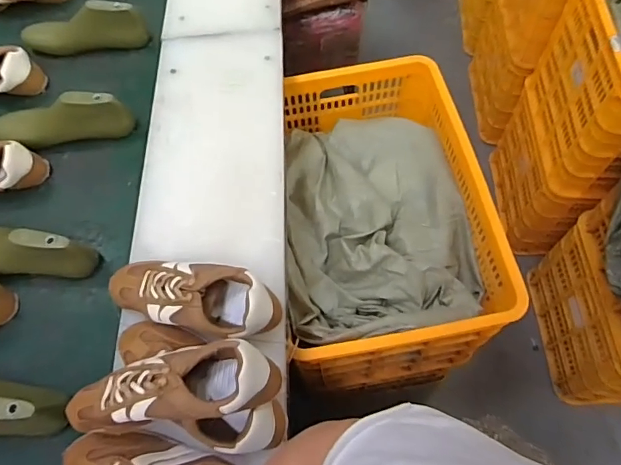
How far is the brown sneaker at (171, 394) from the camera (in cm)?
54.9
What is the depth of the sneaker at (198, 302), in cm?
66.0
